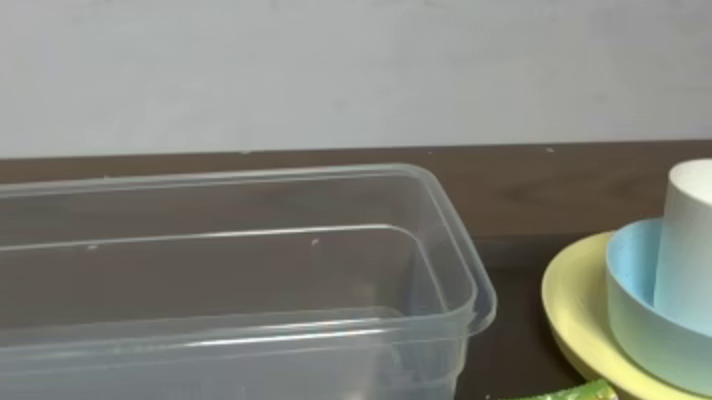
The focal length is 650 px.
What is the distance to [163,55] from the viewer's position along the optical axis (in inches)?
22.22

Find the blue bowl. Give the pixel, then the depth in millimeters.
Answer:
[649, 319], 318 millimeters

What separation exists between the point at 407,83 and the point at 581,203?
0.602 feet

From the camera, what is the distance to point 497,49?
22.93 inches

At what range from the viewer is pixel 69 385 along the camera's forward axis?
8.44 inches

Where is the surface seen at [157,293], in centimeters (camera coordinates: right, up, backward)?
(-11.1, -5.2, -35.6)

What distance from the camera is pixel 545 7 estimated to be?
1.866 feet

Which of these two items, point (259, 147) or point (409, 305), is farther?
point (259, 147)

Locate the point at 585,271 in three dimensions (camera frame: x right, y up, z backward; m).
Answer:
(0.145, -0.046, -0.415)

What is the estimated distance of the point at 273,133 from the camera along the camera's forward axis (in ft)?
1.975

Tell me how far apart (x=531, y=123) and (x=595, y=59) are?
3.00 inches

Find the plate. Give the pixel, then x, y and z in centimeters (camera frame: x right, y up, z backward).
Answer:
(589, 299), at (14.1, -6.0, -39.5)

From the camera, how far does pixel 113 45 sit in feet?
1.832

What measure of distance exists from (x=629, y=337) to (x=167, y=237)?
246 mm

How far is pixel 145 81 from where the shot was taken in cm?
57.4

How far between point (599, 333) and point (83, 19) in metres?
0.467

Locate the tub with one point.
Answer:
(91,319)

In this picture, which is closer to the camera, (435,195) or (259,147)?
(435,195)

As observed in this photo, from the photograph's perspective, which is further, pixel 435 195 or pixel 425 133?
pixel 425 133

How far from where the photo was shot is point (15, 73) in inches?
22.16
